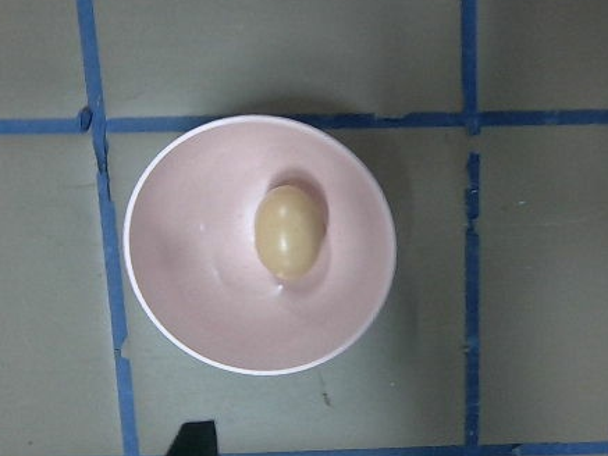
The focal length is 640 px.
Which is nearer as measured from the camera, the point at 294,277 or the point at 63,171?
the point at 294,277

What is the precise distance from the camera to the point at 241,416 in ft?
1.523

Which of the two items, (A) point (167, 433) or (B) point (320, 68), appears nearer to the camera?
(B) point (320, 68)

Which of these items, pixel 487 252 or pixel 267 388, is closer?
pixel 487 252

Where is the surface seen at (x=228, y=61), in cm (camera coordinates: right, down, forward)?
(-4.7, -10.5, 40.7)

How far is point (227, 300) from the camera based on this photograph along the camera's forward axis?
424 mm

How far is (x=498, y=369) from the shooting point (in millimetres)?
446

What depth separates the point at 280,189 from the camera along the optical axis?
0.401m

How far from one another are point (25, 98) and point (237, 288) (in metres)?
0.179

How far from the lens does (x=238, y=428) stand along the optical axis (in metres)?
0.466

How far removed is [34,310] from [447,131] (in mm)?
301

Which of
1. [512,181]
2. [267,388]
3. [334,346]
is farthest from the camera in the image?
[267,388]

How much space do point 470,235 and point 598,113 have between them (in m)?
0.115

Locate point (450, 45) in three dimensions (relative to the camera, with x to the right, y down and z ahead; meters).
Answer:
(0.092, -0.116, 0.396)

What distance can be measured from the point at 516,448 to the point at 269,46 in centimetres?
32.8

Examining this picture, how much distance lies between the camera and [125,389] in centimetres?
46.3

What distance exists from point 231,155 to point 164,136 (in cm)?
4.8

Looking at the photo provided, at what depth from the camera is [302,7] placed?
39.6 cm

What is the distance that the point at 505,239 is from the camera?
1.391 feet

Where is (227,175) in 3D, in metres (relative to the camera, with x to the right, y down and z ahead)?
(-0.048, -0.033, 0.414)

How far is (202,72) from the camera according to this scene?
0.409m

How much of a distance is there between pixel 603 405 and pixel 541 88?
0.231 metres

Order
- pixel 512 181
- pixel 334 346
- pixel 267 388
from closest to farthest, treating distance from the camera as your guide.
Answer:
pixel 334 346 < pixel 512 181 < pixel 267 388
